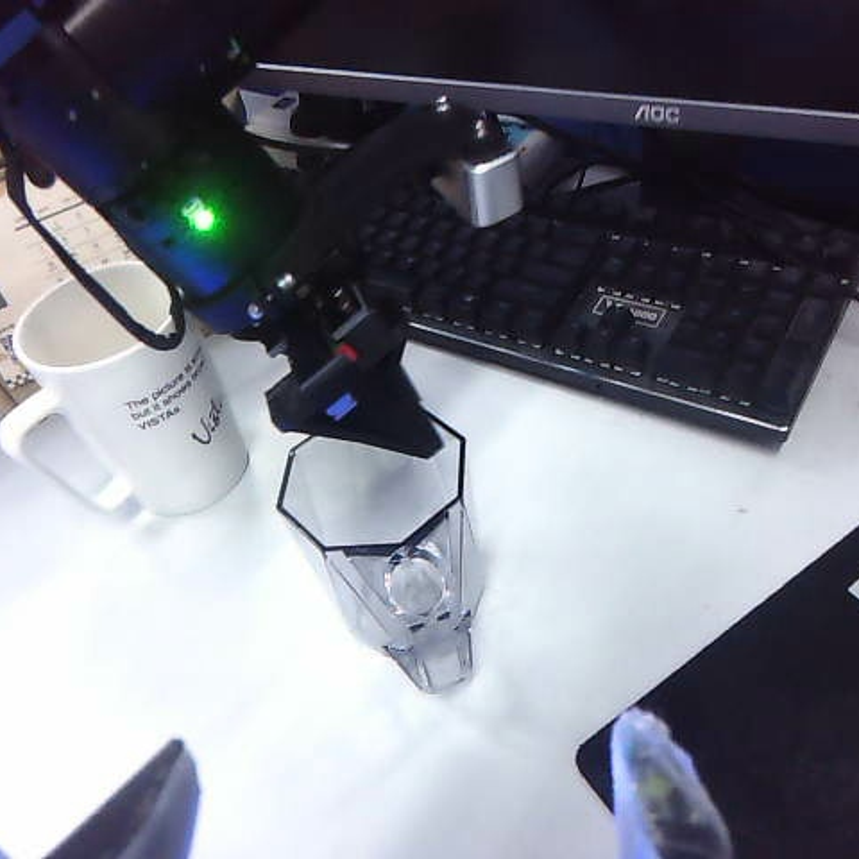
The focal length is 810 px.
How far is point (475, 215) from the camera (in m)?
0.30
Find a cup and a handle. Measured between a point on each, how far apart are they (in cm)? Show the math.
Cup: at (145, 410), depth ≈ 40.5 cm
Handle: at (43, 403), depth ≈ 39.7 cm
Difference across the image ≈ 4.6 cm
Depth difference = 40.5 - 39.7 = 0.8 cm
Straight-line distance = √(difference across the image² + depth difference²) = √(4.6² + 0.8²) = 4.7 cm
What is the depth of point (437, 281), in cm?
52.9
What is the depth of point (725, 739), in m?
0.35
